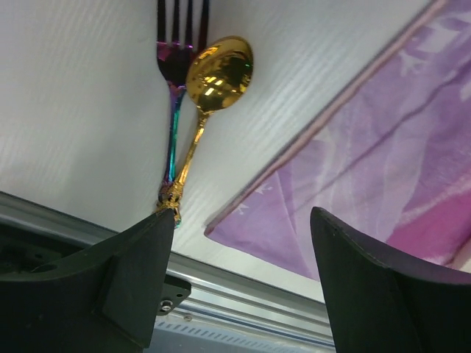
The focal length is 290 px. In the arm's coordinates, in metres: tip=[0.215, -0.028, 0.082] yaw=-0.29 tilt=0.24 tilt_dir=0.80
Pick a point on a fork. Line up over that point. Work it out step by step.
Fork: at (175, 56)
Where the gripper would land: (231, 147)
Error right in the picture ≈ -0.029 m
Error up in the picture ≈ 0.062 m
Picture right, in the arm's axes = (cos(yaw), sin(yaw)) = (cos(-0.29), sin(-0.29)) = (0.958, -0.286)
Picture up, in the arm's axes = (-sin(yaw), cos(yaw)) = (0.286, 0.958)
Move = error right × picture right + error up × picture up = -0.029 × (0.958, -0.286) + 0.062 × (0.286, 0.958) = (-0.010, 0.068) m
New position = tip + move = (0.215, -0.028) + (-0.010, 0.068) = (0.205, 0.040) m
Length of the move = √((-0.010)² + 0.068²) = 0.069 m
Lined up before moving (within 0.02 m)? 0.069 ≥ 0.02, so no
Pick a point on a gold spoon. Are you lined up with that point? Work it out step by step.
Gold spoon: at (219, 73)
Where the gripper would land: (231, 147)
Error right in the picture ≈ -0.006 m
Error up in the picture ≈ 0.056 m
Picture right, in the arm's axes = (cos(yaw), sin(yaw)) = (cos(-0.29), sin(-0.29)) = (0.958, -0.286)
Picture up, in the arm's axes = (-sin(yaw), cos(yaw)) = (0.286, 0.958)
Move = error right × picture right + error up × picture up = -0.006 × (0.958, -0.286) + 0.056 × (0.286, 0.958) = (0.010, 0.055) m
New position = tip + move = (0.215, -0.028) + (0.010, 0.055) = (0.225, 0.027) m
Length of the move = √(0.010² + 0.055²) = 0.056 m
Lined up (within 0.02 m)? 0.056 ≥ 0.02, so no
